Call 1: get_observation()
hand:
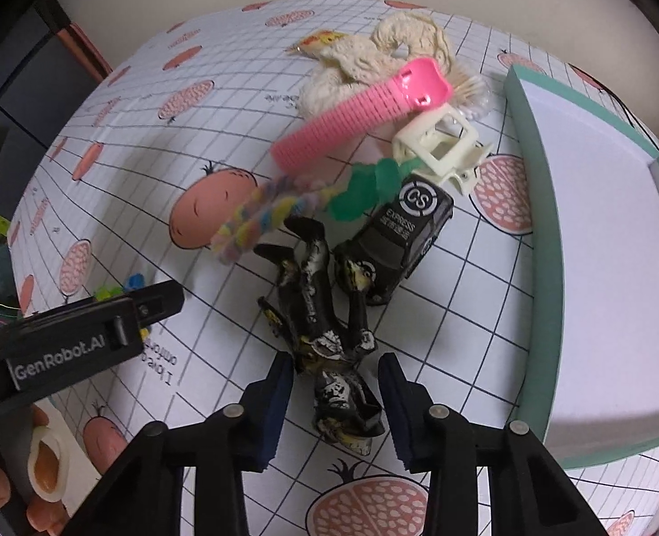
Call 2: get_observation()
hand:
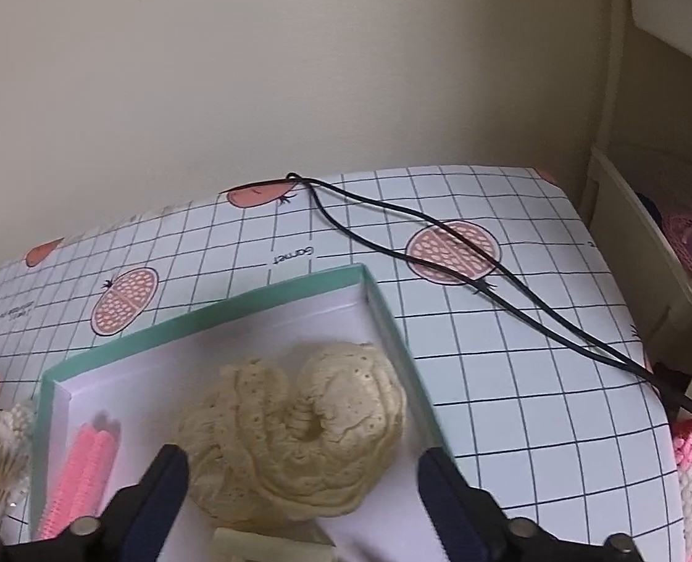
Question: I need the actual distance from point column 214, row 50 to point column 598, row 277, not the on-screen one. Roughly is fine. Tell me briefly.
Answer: I get 0.36m.

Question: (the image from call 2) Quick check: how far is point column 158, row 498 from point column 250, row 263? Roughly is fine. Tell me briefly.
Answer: Best guess: 0.21m.

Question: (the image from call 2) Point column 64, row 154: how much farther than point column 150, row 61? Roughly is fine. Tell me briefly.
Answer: Point column 64, row 154 is farther by 0.05m.

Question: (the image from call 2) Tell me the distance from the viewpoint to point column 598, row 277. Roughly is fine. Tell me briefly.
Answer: The depth is 0.23m.

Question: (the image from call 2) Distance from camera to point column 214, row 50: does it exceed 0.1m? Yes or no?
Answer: Yes

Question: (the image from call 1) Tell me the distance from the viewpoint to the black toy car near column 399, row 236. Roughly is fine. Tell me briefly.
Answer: It's about 0.11m away.

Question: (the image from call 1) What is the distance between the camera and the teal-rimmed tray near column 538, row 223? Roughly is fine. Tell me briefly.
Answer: 0.12m.

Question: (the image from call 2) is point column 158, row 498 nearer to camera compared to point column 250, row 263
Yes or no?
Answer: Yes

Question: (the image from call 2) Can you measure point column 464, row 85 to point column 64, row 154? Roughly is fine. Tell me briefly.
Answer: It comes to 0.43m.

